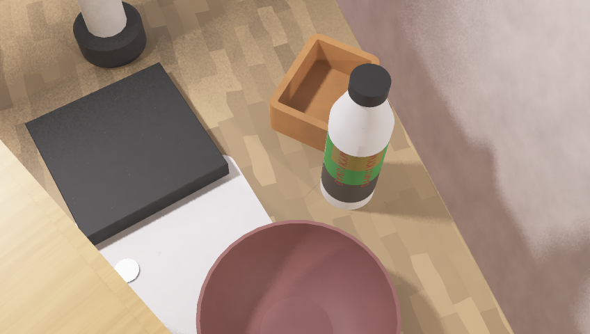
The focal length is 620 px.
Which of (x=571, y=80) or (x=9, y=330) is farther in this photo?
(x=571, y=80)

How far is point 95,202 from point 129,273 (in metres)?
0.070

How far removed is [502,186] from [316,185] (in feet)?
1.205

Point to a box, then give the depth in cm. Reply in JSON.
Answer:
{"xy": [126, 152], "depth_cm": 57.1}

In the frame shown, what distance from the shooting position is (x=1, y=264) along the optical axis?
0.238 meters

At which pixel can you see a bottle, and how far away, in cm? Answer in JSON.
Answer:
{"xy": [357, 138], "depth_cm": 46.9}

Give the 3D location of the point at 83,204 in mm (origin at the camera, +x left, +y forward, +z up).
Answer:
(187, 544, -33)

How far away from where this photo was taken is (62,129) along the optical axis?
58.2cm

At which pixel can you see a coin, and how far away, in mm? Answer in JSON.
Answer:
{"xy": [128, 269], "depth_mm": 536}

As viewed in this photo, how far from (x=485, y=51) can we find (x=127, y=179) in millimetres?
480

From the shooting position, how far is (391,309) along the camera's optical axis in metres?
0.478

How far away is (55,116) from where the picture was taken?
23.16 inches

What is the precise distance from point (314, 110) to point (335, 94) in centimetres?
3.0

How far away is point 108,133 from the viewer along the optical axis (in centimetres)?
58.1

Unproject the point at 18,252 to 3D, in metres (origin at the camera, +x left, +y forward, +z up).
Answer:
(0.108, 0.240, -0.034)

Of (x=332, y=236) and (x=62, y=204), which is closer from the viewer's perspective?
(x=332, y=236)

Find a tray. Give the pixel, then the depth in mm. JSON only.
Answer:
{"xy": [314, 88], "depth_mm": 636}

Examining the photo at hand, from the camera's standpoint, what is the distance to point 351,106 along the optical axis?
45.6cm

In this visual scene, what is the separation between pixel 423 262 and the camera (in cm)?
54.9

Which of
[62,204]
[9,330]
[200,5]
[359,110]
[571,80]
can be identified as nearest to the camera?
[9,330]

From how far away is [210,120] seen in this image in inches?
24.30
